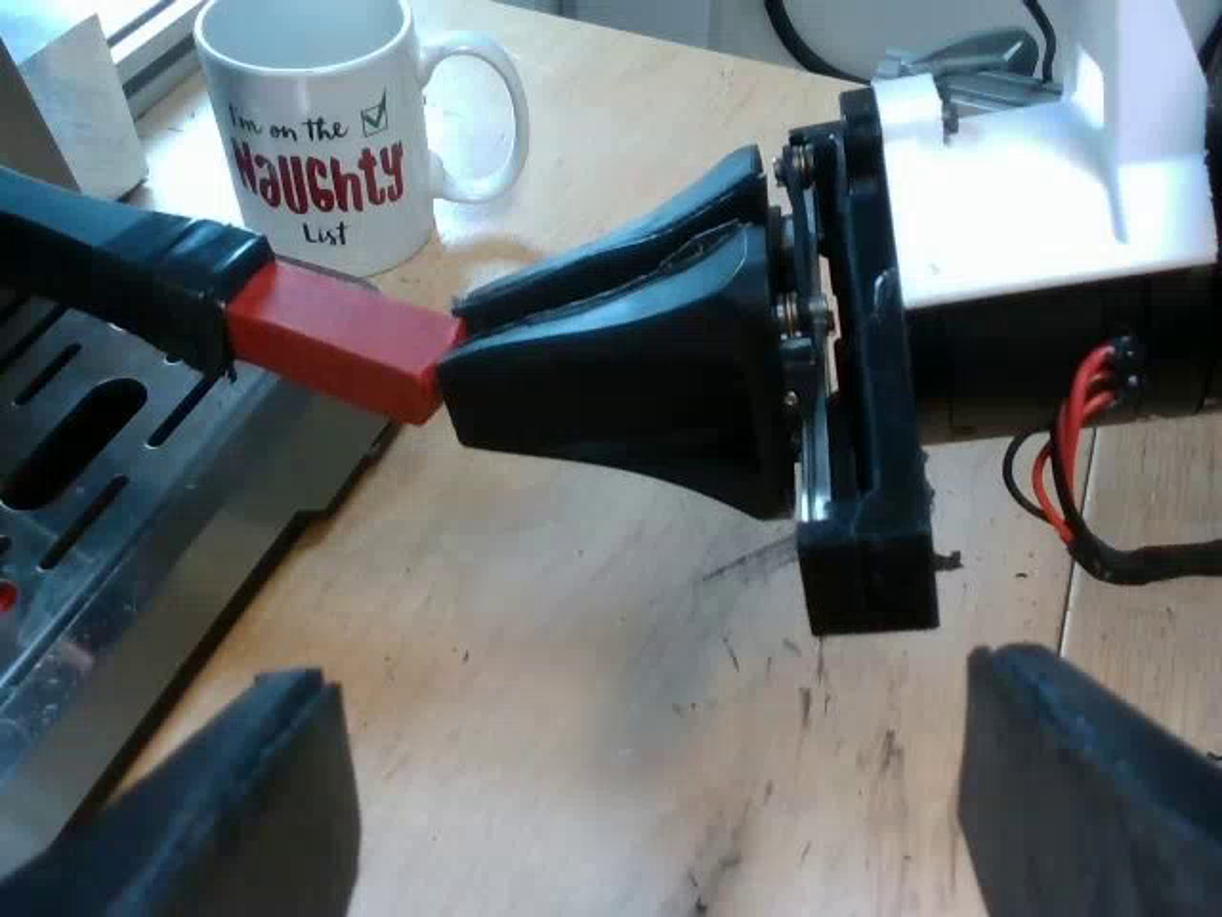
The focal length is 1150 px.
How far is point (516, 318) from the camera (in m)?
0.247
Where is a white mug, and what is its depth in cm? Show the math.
Pixel: (325, 134)
Edges: (220, 139), (527, 139)
Size in the image = 527 - 220 = 307 px
Real size: about 12.2 cm
Distance from the camera = focal length * real size / size in the image = 1150 * 12.2 / 307 = 45.7 cm
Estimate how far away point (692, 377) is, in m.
0.212
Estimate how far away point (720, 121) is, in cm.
57.7
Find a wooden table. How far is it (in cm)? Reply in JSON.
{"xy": [573, 631], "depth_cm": 37.5}
